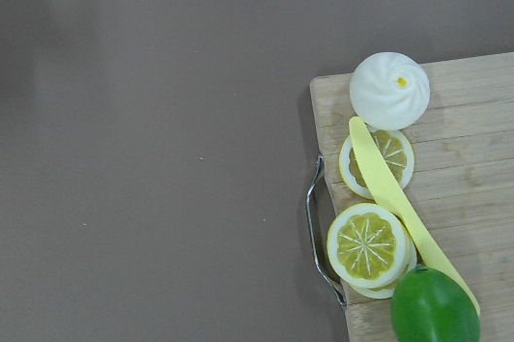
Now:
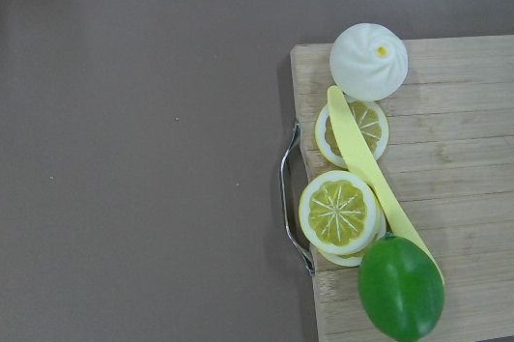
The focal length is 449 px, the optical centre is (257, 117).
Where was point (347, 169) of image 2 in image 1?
[373, 200]
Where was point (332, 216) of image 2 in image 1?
[361, 250]
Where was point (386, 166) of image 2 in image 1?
[414, 194]
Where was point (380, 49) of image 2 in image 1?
[399, 80]
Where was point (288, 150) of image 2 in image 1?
[313, 183]
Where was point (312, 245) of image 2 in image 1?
[343, 280]
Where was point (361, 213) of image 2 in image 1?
[391, 245]
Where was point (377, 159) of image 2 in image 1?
[403, 188]
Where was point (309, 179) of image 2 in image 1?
[336, 212]
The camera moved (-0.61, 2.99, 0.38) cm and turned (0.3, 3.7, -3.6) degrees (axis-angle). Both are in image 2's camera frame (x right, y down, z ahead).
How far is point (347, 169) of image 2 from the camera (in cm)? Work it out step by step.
Same point in image 1: (373, 200)
Lens distortion: small
With the camera's turn undone = (373, 200) rotated by (-0.3, -3.7, 3.6) degrees = (337, 207)
Disparity in y = 207 - 169 = 38 px
Pixels from centre = 207 - 117 = 90 px
Depth = (focal length · move down - pixels from centre · move ahead) / disparity = (449 · 2.99 - 90 · 0.38) / 38 = (1342.51 - 34.2) / 38 = 1308.31 / 38 = 34.4 cm
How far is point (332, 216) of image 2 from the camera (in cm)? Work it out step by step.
Same point in image 1: (361, 250)
Lens distortion: small
With the camera's turn undone = (361, 250) rotated by (-0.3, -3.7, 3.6) degrees = (323, 256)
Disparity in y = 256 - 216 = 40 px
Pixels from centre = 256 - 117 = 139 px
Depth = (focal length · move down - pixels from centre · move ahead) / disparity = (449 · 2.99 - 139 · 0.38) / 40 = (1342.51 - 52.82) / 40 = 1289.69 / 40 = 32.2 cm
